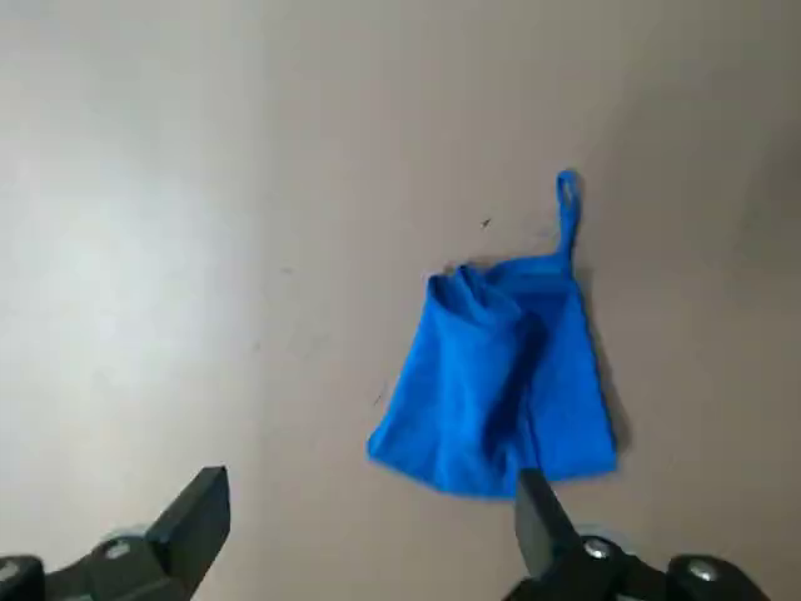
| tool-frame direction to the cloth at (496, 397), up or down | Down |
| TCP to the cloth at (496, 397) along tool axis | 15.4 centimeters |
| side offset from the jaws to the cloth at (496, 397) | Right: 6.8 centimeters |
